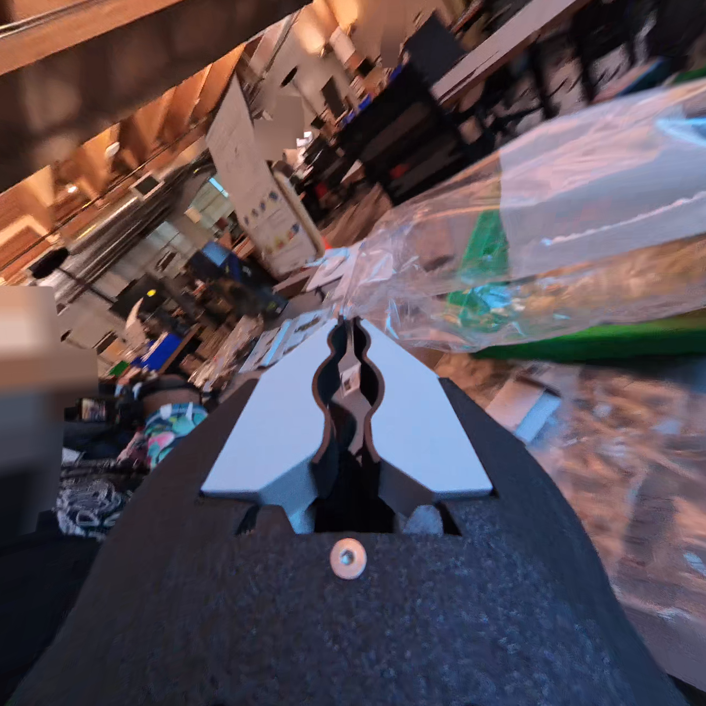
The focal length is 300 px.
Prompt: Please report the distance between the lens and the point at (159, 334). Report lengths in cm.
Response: 240.6 cm

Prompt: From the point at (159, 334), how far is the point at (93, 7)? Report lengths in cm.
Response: 344.4 cm

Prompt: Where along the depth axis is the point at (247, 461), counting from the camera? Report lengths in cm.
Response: 7.0 cm

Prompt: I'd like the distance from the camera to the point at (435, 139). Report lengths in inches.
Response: 52.5 in

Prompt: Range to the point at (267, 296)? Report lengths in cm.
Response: 106.8 cm

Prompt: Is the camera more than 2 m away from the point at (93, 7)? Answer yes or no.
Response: yes

